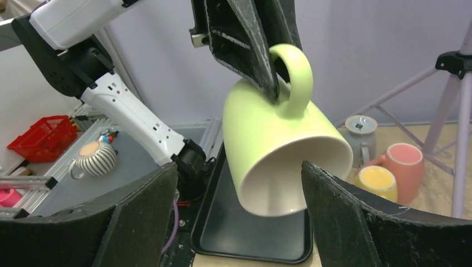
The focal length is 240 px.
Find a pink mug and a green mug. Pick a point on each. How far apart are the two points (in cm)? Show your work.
Pink mug: pixel (402, 159), depth ≈ 43.0 cm
Green mug: pixel (280, 133), depth ≈ 13.8 cm
Offset across the image ≈ 27.1 cm
Depth offset = 43.0 - 13.8 = 29.2 cm
Straight-line distance = √(offset across the image² + depth offset²) = √(27.1² + 29.2²) = 39.8 cm
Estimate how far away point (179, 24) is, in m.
0.619
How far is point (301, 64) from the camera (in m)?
0.130
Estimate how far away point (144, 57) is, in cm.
70.2
